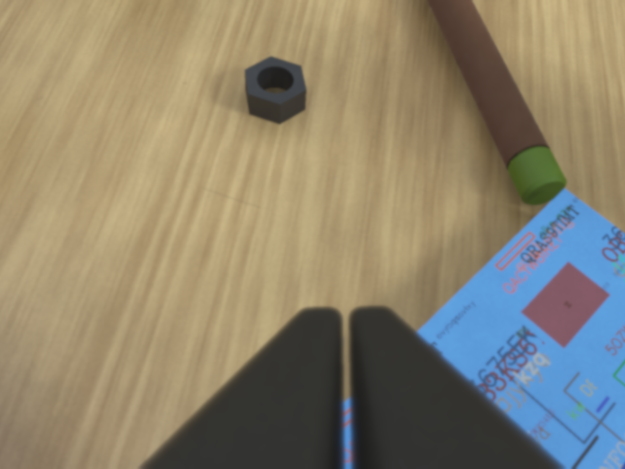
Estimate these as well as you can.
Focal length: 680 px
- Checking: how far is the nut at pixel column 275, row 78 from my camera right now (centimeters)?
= 19.6
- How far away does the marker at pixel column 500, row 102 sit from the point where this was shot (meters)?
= 0.186
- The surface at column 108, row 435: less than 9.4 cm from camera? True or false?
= False
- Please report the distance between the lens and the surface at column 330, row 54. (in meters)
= 0.208
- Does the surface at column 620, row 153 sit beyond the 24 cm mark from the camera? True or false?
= False
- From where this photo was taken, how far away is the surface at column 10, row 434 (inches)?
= 5.6
